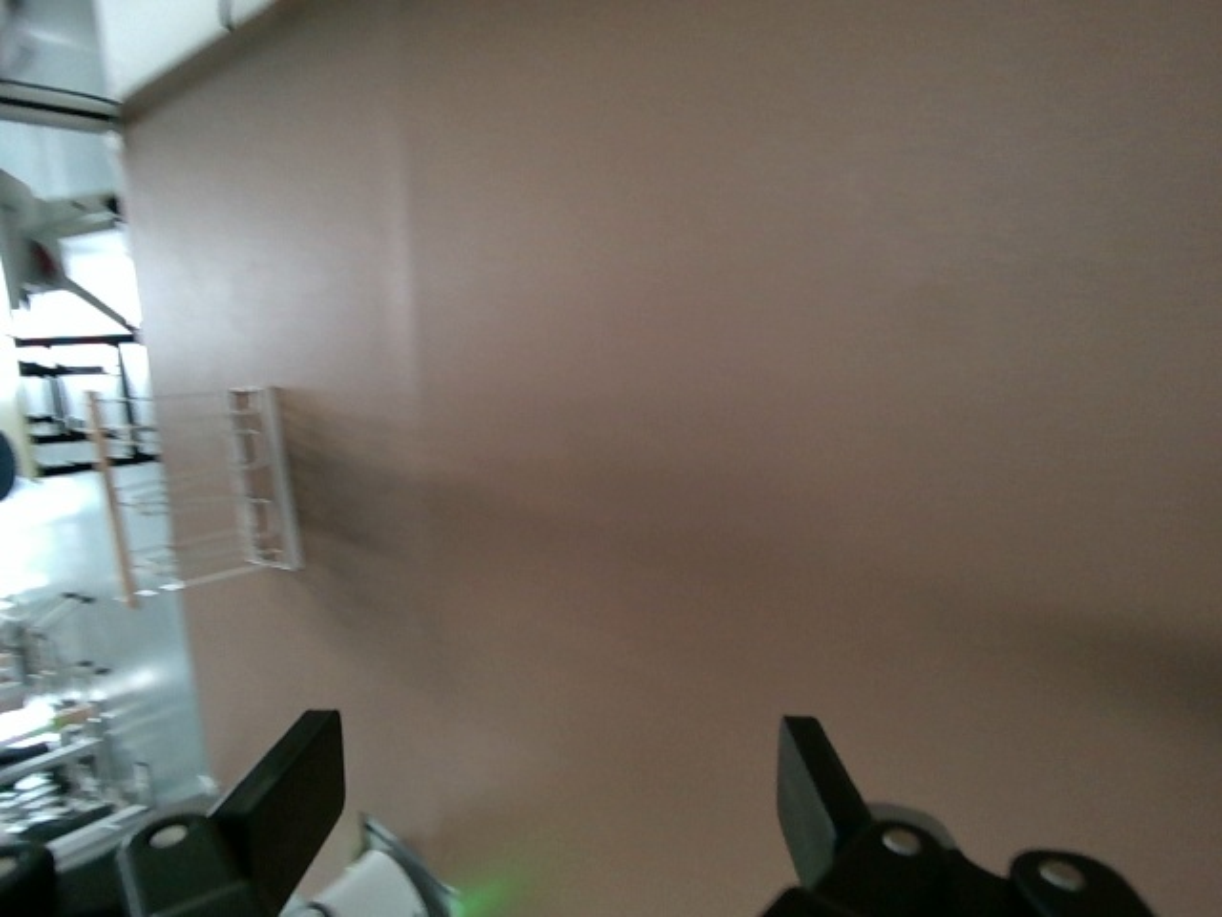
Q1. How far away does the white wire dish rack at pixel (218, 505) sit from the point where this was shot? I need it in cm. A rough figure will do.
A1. Around 106 cm.

